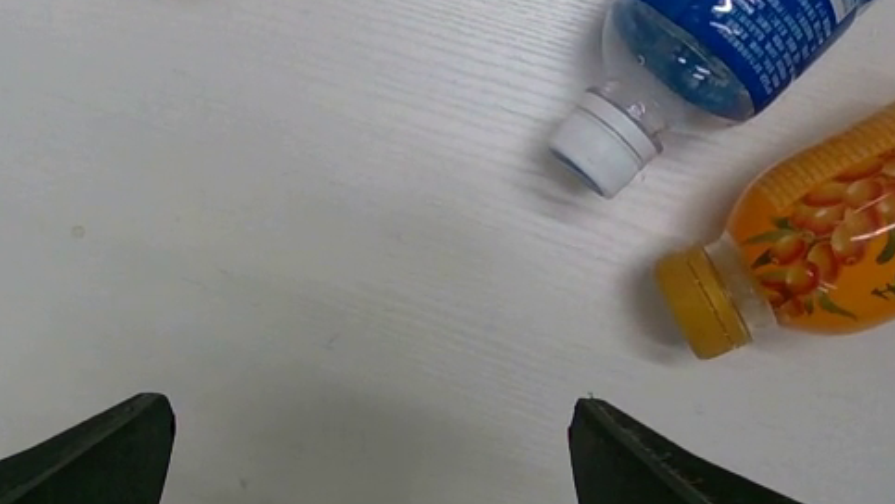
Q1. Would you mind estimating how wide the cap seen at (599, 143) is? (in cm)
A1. 2.8

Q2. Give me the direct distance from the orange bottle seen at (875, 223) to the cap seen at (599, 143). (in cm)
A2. 8.2

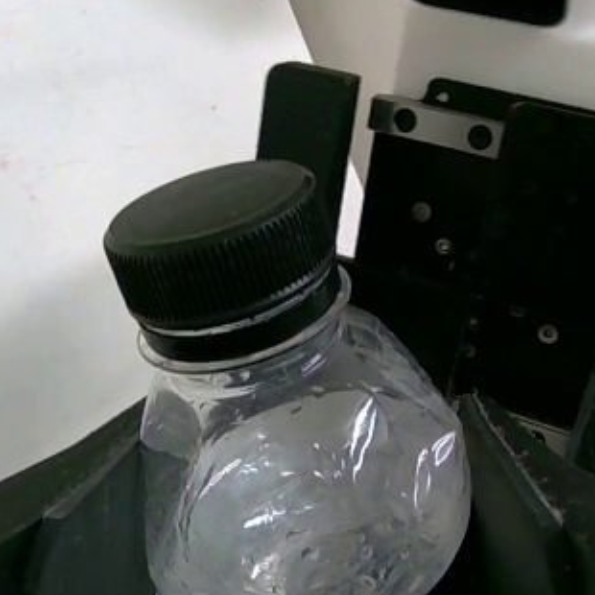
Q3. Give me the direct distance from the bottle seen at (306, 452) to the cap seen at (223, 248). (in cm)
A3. 3.1

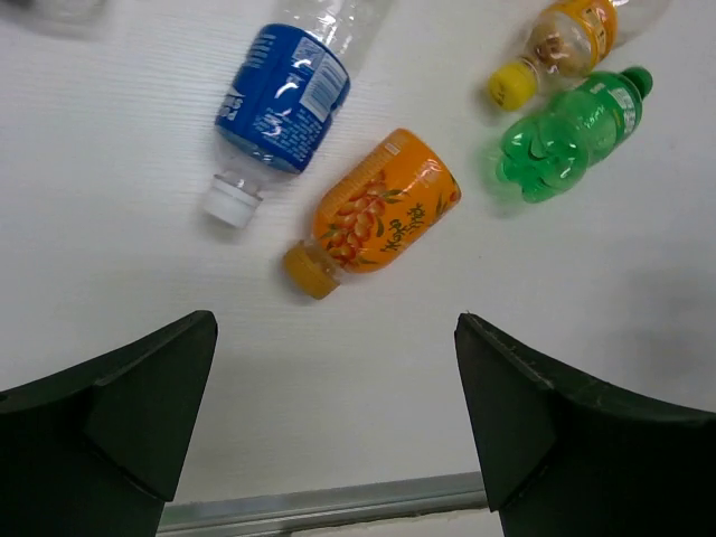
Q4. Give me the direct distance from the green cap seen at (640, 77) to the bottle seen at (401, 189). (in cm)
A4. 25.7

